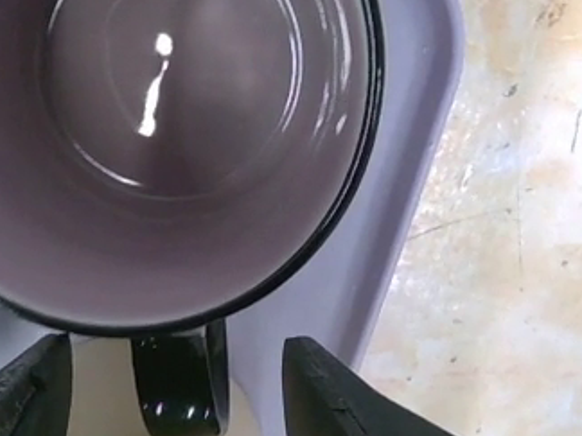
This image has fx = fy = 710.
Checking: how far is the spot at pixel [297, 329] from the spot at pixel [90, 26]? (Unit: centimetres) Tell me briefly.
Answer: My estimate is 11.3 cm.
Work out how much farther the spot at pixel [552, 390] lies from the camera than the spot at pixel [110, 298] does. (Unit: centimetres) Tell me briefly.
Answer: Around 10.6 cm, I think.
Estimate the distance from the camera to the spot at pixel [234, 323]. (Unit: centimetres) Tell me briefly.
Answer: Roughly 21.4 cm from the viewpoint.
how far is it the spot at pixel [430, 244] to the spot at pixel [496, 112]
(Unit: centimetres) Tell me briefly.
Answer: 4.1 cm
